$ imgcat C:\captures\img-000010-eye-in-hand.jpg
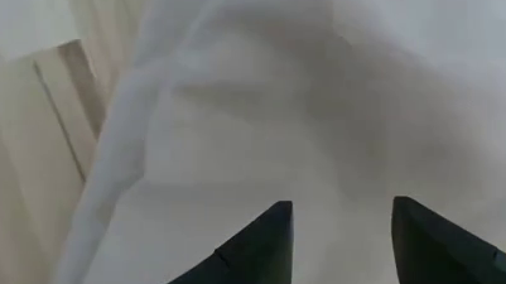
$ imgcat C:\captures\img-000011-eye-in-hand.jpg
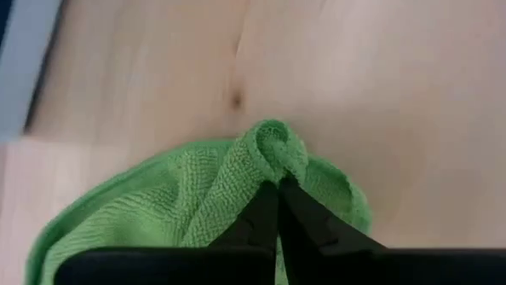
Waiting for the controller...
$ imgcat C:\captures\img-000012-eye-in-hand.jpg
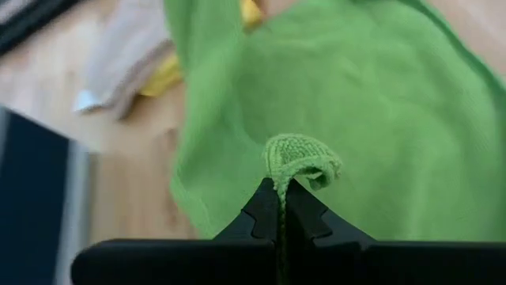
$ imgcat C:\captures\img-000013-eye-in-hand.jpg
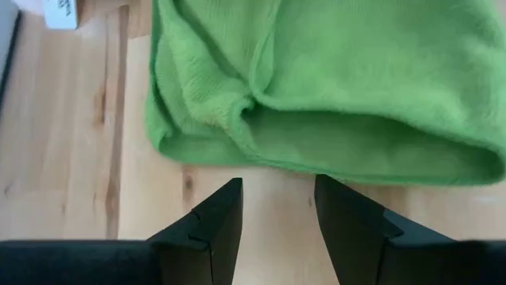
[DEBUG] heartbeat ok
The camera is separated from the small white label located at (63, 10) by 8.4 in.
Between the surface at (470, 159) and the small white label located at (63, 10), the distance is 11.8 in.
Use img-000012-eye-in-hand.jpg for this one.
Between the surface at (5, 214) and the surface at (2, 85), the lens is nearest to the surface at (5, 214).
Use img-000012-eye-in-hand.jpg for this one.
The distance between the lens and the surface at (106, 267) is 1.3 in.
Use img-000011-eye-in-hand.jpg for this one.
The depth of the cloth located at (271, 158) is 4.4 in.
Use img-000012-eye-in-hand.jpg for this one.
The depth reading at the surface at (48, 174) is 9.1 in.
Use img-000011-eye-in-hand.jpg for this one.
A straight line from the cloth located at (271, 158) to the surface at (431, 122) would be 2.5 in long.
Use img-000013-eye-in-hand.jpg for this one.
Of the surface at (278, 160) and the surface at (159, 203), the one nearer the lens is the surface at (278, 160).
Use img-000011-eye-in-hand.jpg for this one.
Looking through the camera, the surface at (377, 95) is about 4.4 in away.
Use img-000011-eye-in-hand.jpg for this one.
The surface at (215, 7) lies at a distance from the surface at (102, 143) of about 3.5 in.
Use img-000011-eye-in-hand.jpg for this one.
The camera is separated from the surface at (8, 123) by 5.8 in.
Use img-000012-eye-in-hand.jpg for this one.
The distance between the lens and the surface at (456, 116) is 7.0 in.
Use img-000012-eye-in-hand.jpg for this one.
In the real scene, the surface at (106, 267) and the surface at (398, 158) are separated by 7.5 in, point to point.
